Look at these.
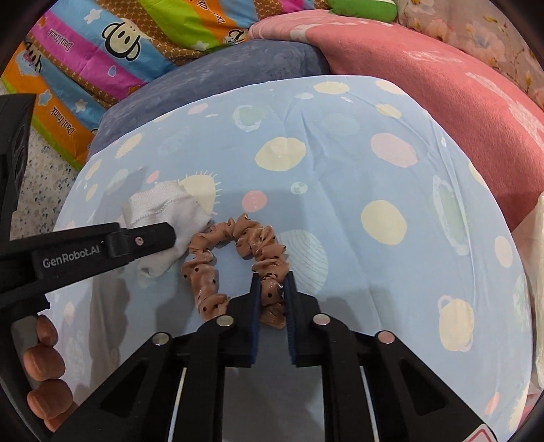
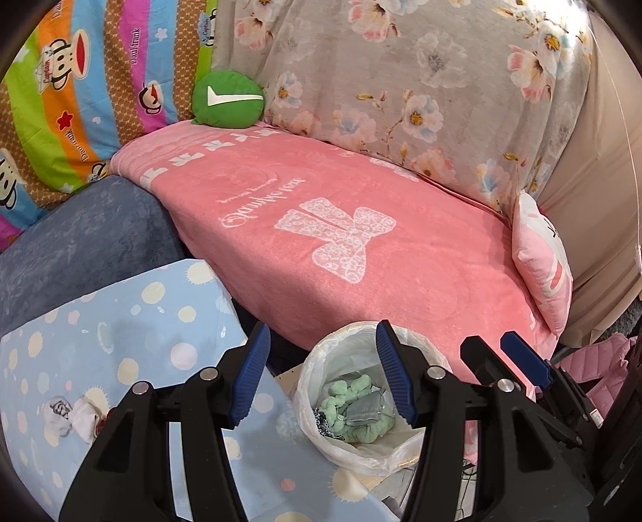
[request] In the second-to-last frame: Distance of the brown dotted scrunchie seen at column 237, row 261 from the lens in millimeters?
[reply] Estimated at 136 millimeters.
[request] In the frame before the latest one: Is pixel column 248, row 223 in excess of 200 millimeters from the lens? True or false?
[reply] false
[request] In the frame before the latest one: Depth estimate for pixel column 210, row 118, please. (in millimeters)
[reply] The camera is 242 millimeters from pixel column 210, row 118.
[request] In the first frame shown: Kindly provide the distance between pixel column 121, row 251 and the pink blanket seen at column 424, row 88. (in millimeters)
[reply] About 457 millimeters apart.
